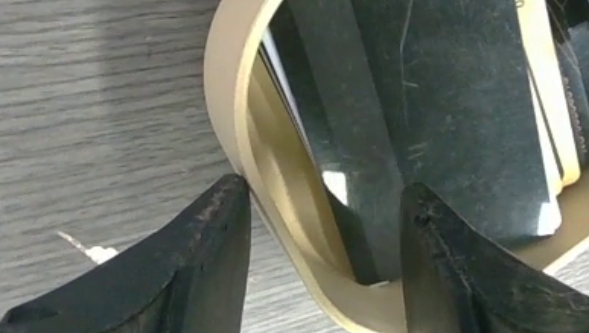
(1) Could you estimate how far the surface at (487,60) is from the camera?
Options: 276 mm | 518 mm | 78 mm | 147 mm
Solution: 147 mm
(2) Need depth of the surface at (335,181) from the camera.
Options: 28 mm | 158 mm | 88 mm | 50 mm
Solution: 158 mm
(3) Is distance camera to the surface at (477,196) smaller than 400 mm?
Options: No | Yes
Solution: Yes
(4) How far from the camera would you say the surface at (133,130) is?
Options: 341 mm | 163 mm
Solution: 163 mm
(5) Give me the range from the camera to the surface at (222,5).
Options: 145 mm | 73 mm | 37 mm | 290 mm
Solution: 145 mm
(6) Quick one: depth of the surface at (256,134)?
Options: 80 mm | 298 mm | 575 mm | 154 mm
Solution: 154 mm
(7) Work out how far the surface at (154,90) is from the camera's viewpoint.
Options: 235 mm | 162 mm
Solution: 162 mm
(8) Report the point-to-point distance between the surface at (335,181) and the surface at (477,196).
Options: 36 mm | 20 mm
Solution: 36 mm
